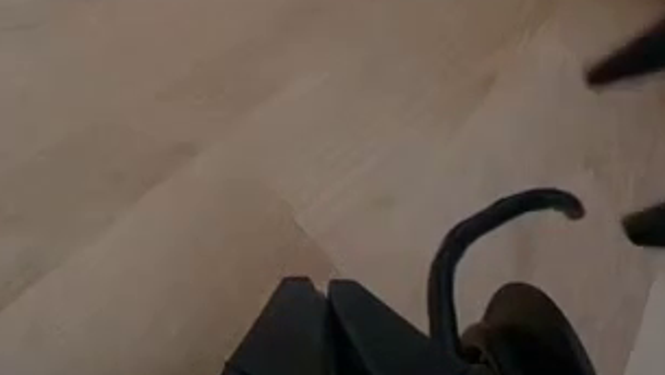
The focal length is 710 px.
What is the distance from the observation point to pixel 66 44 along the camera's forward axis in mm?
147

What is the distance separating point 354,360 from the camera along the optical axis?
0.085m

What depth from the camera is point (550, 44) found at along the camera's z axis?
0.906ft

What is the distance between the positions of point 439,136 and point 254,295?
0.087 metres

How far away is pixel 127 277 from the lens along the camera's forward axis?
5.23 inches

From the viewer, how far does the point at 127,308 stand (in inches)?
5.12

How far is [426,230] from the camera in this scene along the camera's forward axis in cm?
19.0

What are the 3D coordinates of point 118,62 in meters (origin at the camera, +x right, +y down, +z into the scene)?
(-0.048, -0.028, 0.153)

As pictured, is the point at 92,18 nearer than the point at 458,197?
Yes

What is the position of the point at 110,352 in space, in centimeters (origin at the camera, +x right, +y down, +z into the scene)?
(-4.1, 3.0, 12.5)

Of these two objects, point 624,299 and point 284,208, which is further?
point 624,299

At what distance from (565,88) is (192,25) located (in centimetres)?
15.3

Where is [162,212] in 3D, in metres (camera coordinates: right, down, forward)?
(-0.035, 0.005, 0.144)

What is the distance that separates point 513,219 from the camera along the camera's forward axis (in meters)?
0.212

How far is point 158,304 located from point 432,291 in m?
0.073

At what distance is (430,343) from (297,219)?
0.275ft

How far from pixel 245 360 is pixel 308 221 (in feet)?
0.298

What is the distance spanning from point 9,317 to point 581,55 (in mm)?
239

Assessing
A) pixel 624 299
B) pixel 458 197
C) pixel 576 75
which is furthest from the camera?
pixel 576 75

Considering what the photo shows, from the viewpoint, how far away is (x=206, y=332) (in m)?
0.138

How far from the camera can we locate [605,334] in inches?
8.52

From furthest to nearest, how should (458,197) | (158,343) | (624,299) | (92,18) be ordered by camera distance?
(624,299)
(458,197)
(92,18)
(158,343)

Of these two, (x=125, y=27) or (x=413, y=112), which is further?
(x=413, y=112)
